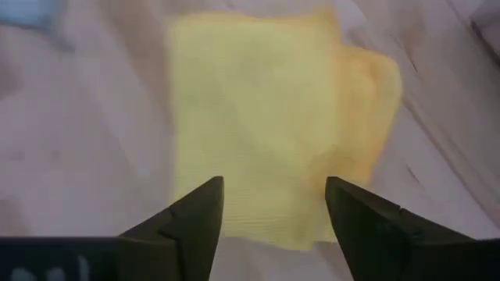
State the gripper-frame displacement from the fingertips to the yellow towel at (283, 94). (in cm) Roughly is fine. Tell me briefly. Go 1cm right, 3cm up and 8cm forward.
